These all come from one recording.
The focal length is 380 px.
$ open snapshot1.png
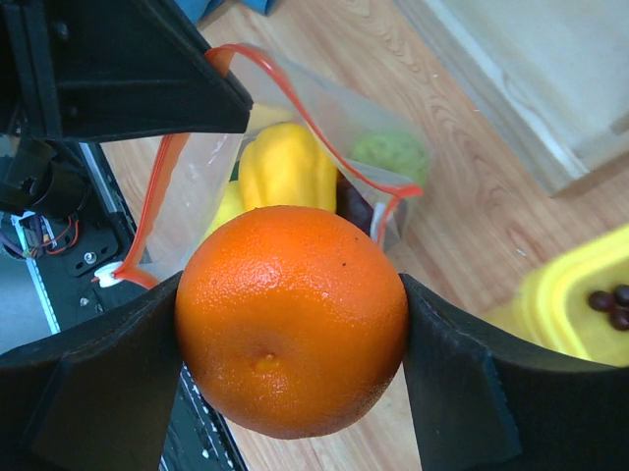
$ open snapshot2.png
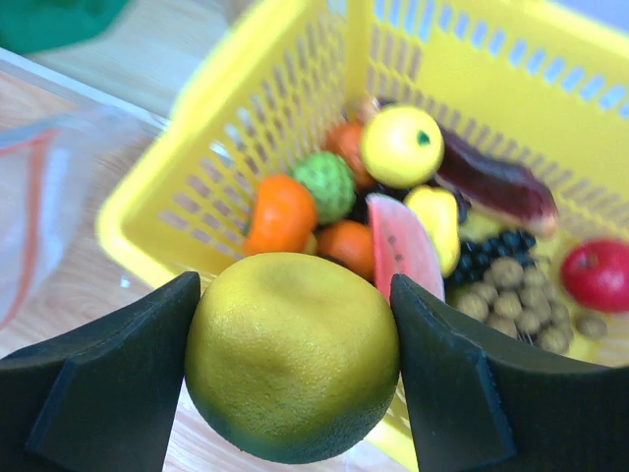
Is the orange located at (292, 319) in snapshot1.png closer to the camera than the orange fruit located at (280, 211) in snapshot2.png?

Yes

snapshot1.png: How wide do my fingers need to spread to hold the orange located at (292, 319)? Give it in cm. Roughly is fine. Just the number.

7

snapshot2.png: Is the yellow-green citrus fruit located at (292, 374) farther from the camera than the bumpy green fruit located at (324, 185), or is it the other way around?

bumpy green fruit

